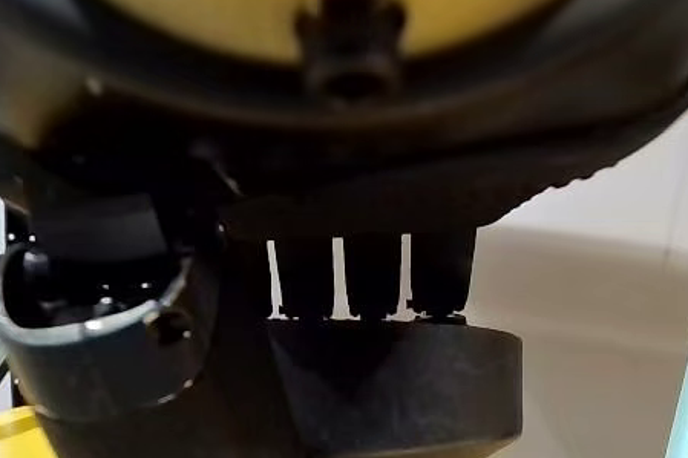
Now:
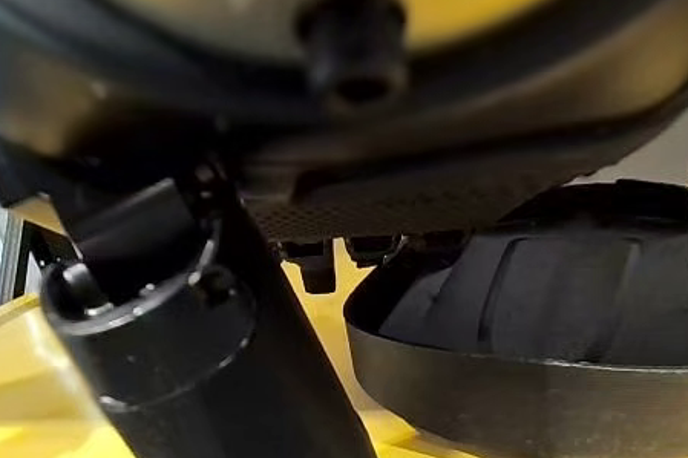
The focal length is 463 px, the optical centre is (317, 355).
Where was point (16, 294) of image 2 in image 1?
out of view
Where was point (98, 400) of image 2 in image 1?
on the gripper
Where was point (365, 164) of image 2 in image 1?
on the gripper
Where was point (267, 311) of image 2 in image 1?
on the gripper
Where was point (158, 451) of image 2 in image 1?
on the gripper
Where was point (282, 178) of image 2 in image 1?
on the gripper
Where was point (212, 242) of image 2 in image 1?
on the gripper
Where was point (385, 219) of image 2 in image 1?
on the gripper
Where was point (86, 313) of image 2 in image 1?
on the gripper
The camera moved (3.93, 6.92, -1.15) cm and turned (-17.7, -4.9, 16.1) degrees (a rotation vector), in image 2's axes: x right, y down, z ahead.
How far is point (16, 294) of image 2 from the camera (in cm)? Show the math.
Same point in image 1: out of view, so can't triangulate
Depth by eye ≈ 56.3 cm
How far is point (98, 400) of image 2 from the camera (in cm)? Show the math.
Same point in image 1: it moves with the camera, so can't triangulate
Depth by eye ≈ 6.2 cm
